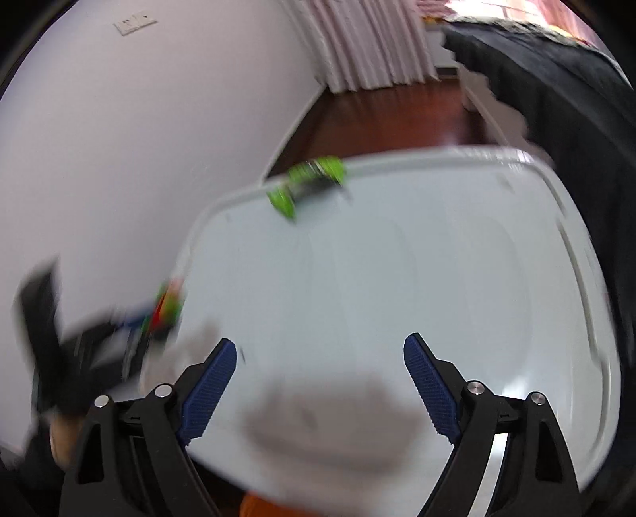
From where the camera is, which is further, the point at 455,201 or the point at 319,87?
the point at 319,87

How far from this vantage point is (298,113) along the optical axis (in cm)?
119.8

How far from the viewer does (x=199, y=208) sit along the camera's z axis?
28.79 inches

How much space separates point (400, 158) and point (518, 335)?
27.3cm

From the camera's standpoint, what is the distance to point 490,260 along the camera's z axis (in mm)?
199

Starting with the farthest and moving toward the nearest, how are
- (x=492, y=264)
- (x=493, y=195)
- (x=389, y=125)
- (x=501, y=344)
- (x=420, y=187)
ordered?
(x=389, y=125)
(x=420, y=187)
(x=493, y=195)
(x=492, y=264)
(x=501, y=344)

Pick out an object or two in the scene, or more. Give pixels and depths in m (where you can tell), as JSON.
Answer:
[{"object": "toy car", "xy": [165, 310], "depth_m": 0.192}, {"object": "orange bin", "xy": [258, 505]}]

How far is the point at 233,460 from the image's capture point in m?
0.189

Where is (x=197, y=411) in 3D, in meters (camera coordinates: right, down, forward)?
(-0.043, 0.047, 0.068)

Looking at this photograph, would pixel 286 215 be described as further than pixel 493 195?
Yes

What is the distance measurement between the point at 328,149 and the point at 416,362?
1.230 m

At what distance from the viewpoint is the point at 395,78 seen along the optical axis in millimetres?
1238

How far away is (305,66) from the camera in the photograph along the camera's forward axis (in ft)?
3.953

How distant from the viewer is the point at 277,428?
19.7cm

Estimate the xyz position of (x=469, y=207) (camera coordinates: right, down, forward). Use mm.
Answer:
(171, -78, 236)

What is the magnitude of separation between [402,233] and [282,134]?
111.8 cm

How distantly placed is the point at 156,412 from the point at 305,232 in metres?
0.279

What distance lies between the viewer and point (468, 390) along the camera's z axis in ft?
0.219
